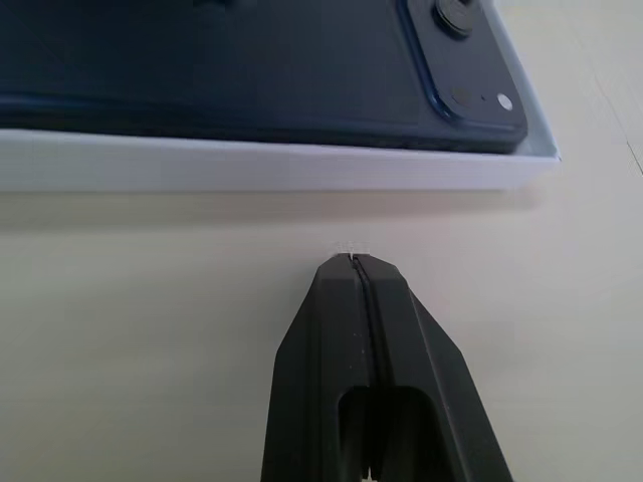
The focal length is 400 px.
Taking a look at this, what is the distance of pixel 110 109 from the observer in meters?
0.07

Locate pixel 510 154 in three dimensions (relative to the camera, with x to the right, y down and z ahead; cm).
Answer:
(5.9, -2.6, 12.0)

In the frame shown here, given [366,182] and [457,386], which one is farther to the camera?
[366,182]

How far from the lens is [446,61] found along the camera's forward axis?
11.8cm

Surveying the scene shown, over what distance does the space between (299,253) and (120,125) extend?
0.05m

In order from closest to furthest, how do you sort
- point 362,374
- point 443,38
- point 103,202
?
point 362,374 < point 103,202 < point 443,38

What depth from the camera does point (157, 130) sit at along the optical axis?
0.08 m

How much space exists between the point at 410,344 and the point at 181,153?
5.8 cm

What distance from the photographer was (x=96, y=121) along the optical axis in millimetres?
74

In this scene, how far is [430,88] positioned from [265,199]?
0.06m

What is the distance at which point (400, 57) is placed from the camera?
0.11 metres

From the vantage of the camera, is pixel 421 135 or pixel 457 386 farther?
pixel 421 135

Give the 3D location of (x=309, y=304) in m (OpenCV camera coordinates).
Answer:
(-0.001, 0.012, 0.072)

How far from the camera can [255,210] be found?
4.00 inches

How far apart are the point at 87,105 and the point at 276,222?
0.05 m

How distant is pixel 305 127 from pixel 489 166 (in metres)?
0.06

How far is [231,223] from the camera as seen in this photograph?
98mm

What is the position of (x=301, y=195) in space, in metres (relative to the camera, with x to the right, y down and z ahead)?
(-0.004, -0.012, 0.107)

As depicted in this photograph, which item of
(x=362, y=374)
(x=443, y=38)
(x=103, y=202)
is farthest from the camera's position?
(x=443, y=38)

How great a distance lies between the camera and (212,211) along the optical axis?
98 millimetres

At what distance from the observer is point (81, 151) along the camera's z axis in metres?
0.08
